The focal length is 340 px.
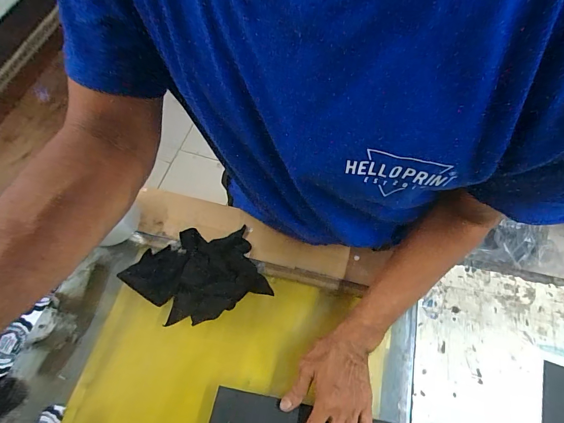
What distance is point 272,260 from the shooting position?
531 mm

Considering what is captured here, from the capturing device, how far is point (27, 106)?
1491mm

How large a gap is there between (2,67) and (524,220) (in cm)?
142.7

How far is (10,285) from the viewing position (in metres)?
0.225

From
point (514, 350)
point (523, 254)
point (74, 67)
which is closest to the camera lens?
point (74, 67)

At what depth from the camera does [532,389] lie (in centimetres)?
45.2

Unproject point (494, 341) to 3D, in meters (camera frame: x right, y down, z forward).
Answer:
(0.317, 0.193, 0.478)

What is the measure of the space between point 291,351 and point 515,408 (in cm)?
32.1

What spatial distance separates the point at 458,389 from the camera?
45.2cm

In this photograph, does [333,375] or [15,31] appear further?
[15,31]

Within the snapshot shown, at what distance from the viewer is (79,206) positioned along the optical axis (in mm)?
281

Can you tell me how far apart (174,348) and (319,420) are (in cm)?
24.2

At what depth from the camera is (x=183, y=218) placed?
551 mm

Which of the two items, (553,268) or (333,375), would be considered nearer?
(333,375)

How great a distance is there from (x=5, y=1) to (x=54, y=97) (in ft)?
1.469

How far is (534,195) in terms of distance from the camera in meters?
0.239

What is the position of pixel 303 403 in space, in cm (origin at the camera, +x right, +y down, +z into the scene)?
(3.0, 25.2, 44.0)

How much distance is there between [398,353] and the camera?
0.481 meters

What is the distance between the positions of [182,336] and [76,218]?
316 mm

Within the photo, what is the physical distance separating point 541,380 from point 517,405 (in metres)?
0.053

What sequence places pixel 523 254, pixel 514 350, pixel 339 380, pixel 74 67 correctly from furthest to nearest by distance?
pixel 523 254 > pixel 514 350 > pixel 339 380 > pixel 74 67

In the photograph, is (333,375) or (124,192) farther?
(333,375)

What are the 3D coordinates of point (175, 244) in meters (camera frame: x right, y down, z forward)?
(-0.163, 0.051, 0.538)
